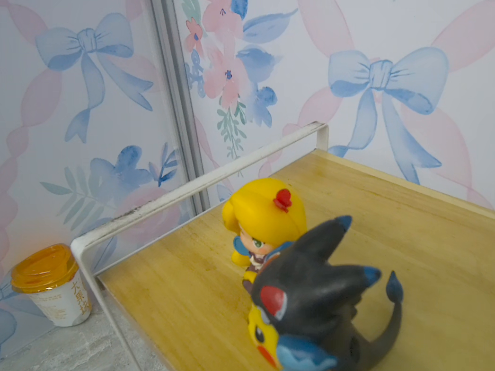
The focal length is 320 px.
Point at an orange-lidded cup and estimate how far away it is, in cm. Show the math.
Pixel: (46, 273)
Opposite edges: (34, 254), (69, 325)
Apparent size = √((69 − 34)² + (325 − 254)²) = 79 px
Actual size ≈ 12.4 cm
Depth = focal length × actual size / apparent size = 320 × 12.4 / 79 = 50.2 cm
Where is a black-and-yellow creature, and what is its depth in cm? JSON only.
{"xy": [305, 295], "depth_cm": 9.1}
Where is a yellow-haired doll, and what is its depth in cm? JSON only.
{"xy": [264, 214], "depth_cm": 12.7}
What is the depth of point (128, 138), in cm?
58.5
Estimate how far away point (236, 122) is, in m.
0.56
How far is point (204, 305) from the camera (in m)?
0.16
